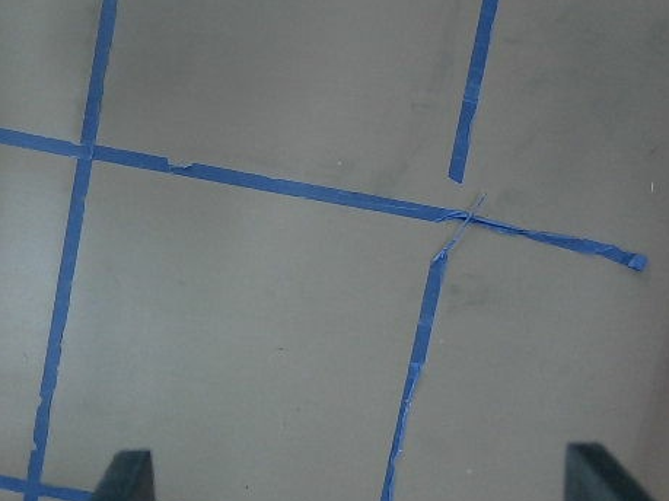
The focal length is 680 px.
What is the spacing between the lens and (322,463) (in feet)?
1.52

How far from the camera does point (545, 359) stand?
0.46 metres

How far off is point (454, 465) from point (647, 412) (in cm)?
13.4

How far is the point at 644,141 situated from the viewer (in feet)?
1.47

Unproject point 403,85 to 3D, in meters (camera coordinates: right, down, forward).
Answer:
(0.045, -0.108, 0.439)

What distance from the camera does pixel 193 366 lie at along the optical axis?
1.489ft

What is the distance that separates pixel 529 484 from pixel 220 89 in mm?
335

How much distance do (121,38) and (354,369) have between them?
0.27m

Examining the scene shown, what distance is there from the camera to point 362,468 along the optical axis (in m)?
0.47

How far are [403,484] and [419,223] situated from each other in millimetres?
177

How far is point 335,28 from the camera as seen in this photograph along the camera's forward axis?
434mm

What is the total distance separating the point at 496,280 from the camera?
0.46m

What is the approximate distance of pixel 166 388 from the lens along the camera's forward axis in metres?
0.46

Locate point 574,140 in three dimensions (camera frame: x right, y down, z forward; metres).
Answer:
(0.157, -0.072, 0.447)

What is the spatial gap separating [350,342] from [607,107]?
228 mm

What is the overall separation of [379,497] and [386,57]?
294 millimetres

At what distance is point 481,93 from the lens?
441 mm

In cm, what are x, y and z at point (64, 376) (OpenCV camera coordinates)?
(-18.1, 8.5, 45.2)
